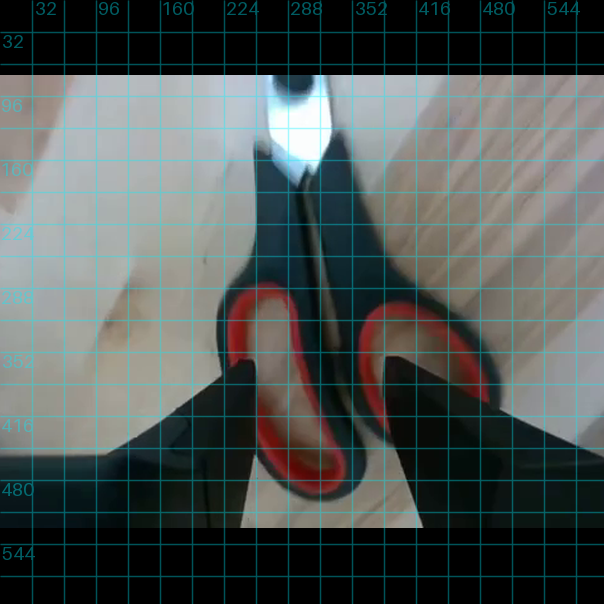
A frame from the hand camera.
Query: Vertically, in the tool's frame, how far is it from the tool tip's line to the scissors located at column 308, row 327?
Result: Up by 0.9 cm.
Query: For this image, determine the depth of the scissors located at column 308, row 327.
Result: 11.9 cm.
